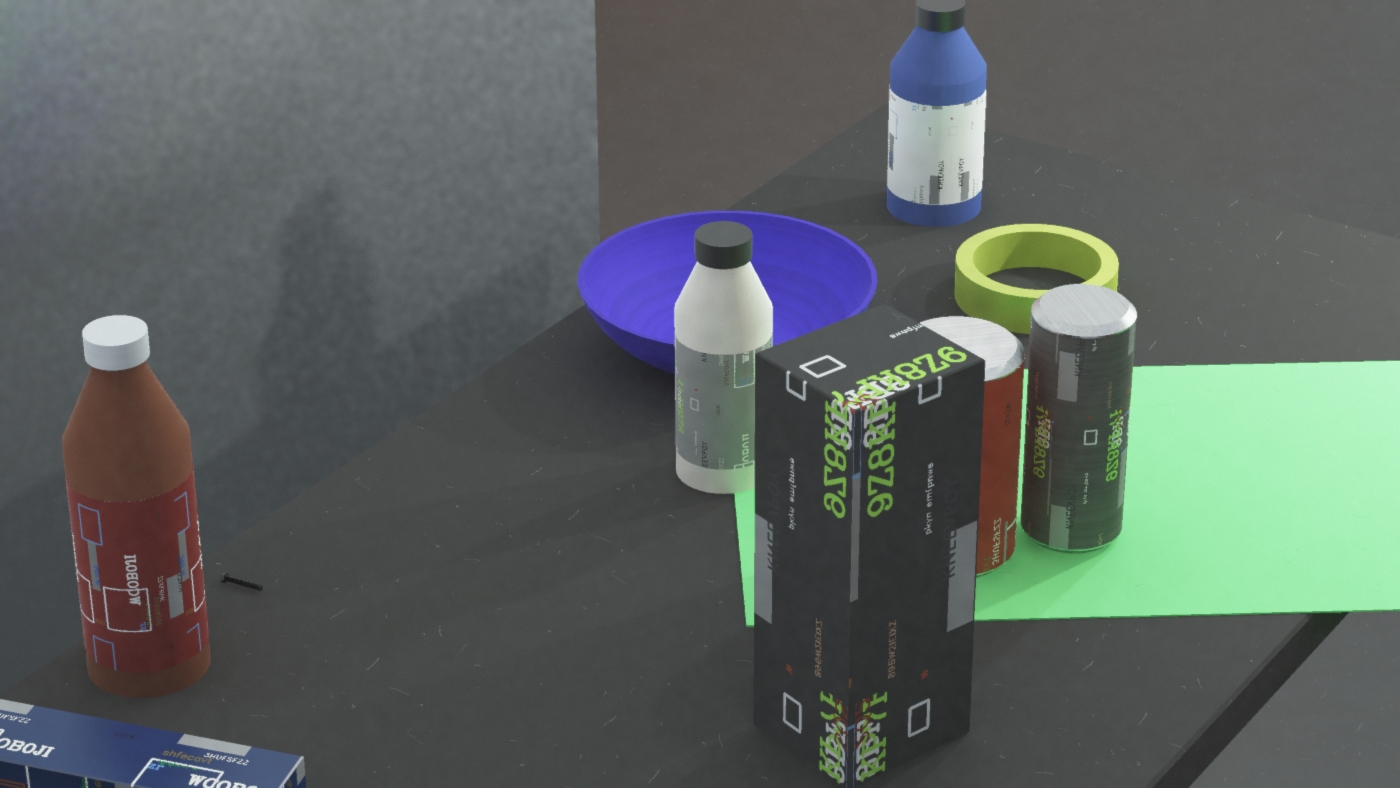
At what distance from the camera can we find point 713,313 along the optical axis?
5.660 ft

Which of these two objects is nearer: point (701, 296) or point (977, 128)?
point (701, 296)

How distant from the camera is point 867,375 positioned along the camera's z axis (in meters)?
1.470

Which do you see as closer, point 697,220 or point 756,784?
point 756,784

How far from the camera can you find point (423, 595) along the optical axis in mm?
1690

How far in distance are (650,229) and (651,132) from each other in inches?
79.45

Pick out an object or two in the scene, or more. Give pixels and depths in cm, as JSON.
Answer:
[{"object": "box", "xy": [865, 542], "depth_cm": 148.1}]

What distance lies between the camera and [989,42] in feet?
13.744

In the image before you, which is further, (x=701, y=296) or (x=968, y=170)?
(x=968, y=170)

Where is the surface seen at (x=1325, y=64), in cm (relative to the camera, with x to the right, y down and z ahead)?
(77.7, -40.9, 412.5)

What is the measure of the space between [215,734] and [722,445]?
0.328 metres

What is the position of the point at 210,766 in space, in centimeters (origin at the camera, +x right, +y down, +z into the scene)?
(-22.1, 16.8, 149.7)

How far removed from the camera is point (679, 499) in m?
1.771

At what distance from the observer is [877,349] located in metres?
1.491

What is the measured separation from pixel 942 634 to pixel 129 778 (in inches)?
14.84

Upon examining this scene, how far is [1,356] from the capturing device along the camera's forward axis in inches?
75.64

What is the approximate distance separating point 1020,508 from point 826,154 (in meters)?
0.449

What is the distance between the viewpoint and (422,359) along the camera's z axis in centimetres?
228.2
